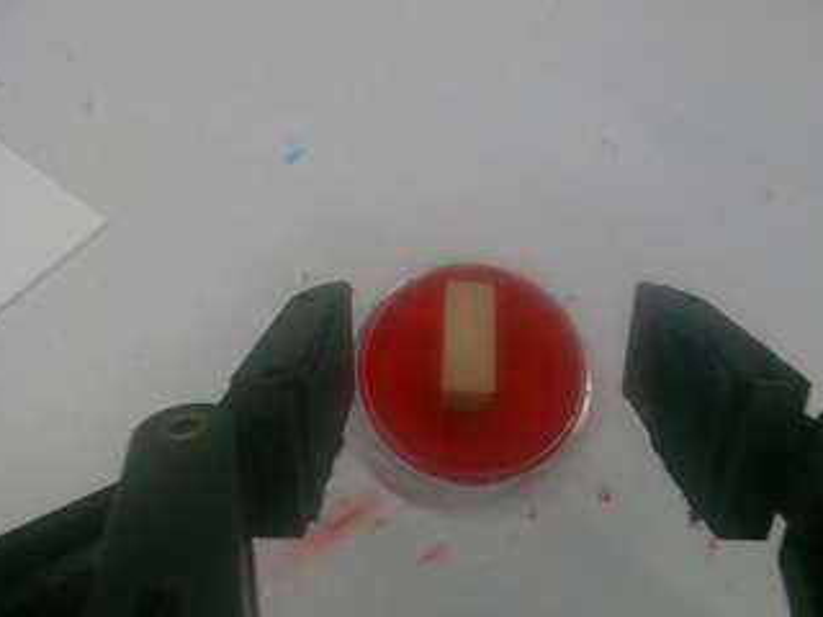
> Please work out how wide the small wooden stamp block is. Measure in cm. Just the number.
1.5
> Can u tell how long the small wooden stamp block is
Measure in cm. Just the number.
3.8
